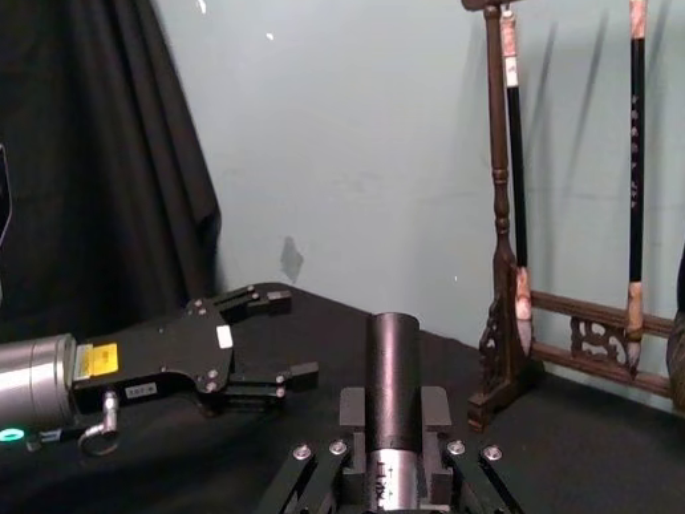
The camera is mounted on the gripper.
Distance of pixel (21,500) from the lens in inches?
17.1
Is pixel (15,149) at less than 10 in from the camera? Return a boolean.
False
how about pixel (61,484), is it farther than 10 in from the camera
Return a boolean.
True
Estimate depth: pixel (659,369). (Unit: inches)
14.9
